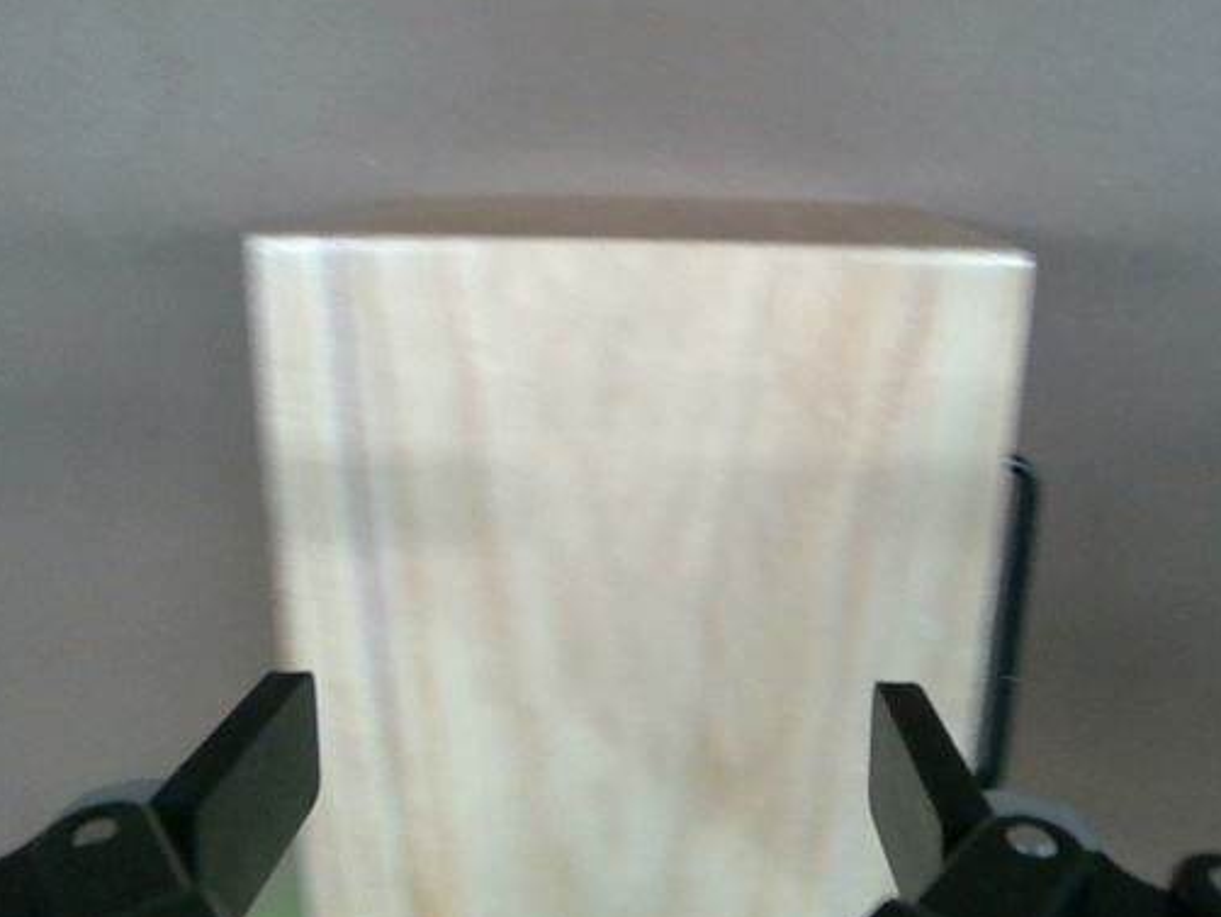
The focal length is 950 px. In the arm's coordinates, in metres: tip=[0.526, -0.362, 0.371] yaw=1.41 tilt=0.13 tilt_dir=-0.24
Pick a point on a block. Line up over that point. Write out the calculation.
Block: at (633, 477)
Spot straight below the gripper: (629, 454)
Gap right in the picture ≈ 0.001 m
Gap up in the picture ≈ -0.009 m
Picture right, in the arm's axes = (cos(yaw), sin(yaw)) = (cos(1.41), sin(1.41)) = (0.160, 0.987)
Picture up, in the arm's axes = (-sin(yaw), cos(yaw)) = (-0.987, 0.160)
Move = gap right × picture right + gap up × picture up = 0.001 × (0.160, 0.987) + (-0.009) × (-0.987, 0.160) = (0.009, 0.000) m
Goal = tip + move = (0.526, -0.362) + (0.009, 0.000) = (0.535, -0.362) m
Distance to move = √(0.009² + 0.000²) = 0.009 m
Lined up before the move (within 0.02 m)? 0.009 < 0.02, so yes
